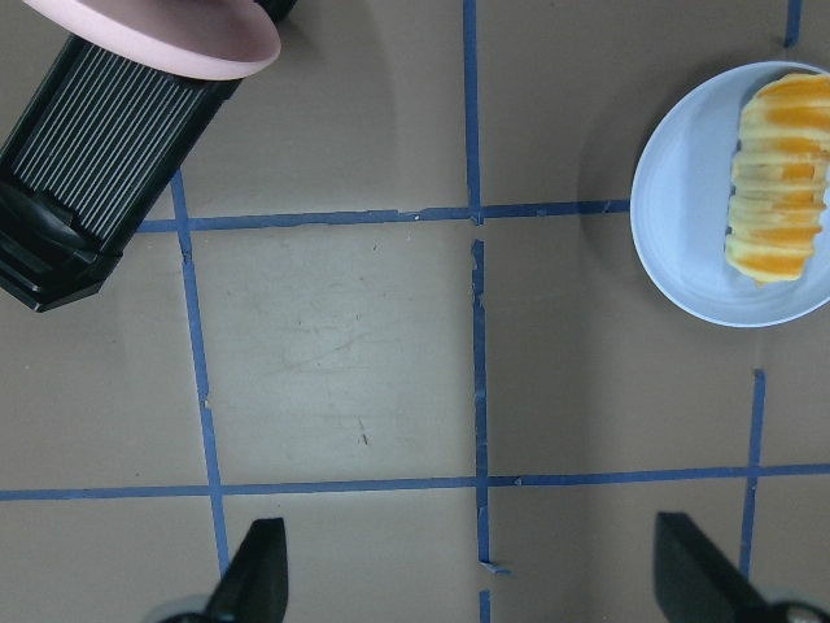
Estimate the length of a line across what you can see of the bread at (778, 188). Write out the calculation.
Actual span ≈ 15.0 cm
Edges: (771, 282), (788, 75)
Span in the image = sqrt((788 - 771)^2 + (282 - 75)^2) = 208 px
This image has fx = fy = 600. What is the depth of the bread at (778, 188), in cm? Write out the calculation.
Depth = focal length * actual span / span in the image = 600 * 15.0 / 208 = 43.3 cm
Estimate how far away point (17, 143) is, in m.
0.46
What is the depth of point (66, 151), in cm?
45.9
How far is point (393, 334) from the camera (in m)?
0.51
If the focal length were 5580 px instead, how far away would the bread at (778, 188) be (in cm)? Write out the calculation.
Depth = focal length * actual span / span in the image = 5580 * 15.0 / 208 = 402.4 cm
